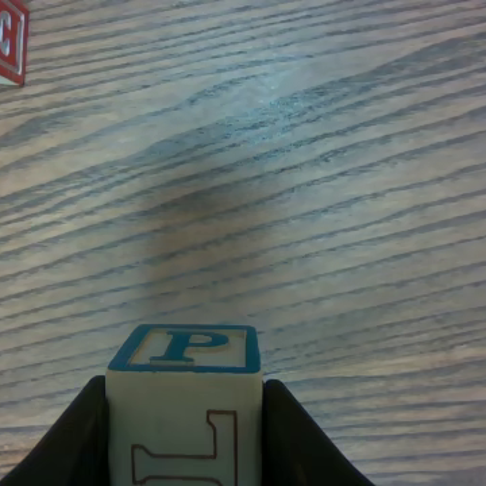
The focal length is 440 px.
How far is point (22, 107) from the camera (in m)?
0.174
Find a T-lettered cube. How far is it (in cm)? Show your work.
Location: (184, 385)
Edge pixels: (110, 405), (261, 405)
Apparent size = 261 - 110 = 151 px
Actual size ≈ 2.8 cm
Depth = focal length · actual size / apparent size = 440 · 2.8 / 151 = 8.2 cm
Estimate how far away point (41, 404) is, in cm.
18.7
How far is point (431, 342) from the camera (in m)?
0.174
